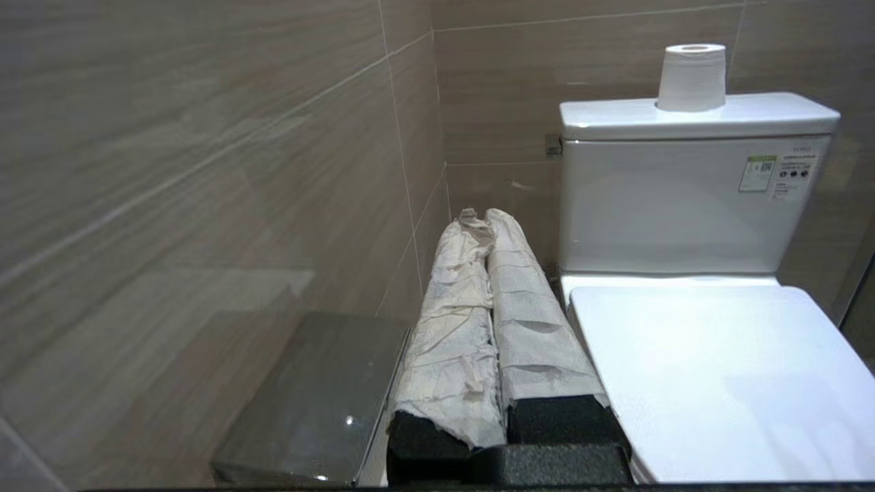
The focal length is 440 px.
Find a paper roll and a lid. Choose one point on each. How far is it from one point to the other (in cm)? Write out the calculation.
Paper roll: pixel (694, 63), depth ≈ 70.4 cm
Lid: pixel (776, 113), depth ≈ 68.6 cm
Offset across the image ≈ 14.7 cm
Depth offset = 70.4 - 68.6 = 1.8 cm
Straight-line distance = √(offset across the image² + depth offset²) = √(14.7² + 1.8²) = 14.8 cm
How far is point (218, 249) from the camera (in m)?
0.308
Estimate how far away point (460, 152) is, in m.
1.062
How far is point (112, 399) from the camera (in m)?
0.233
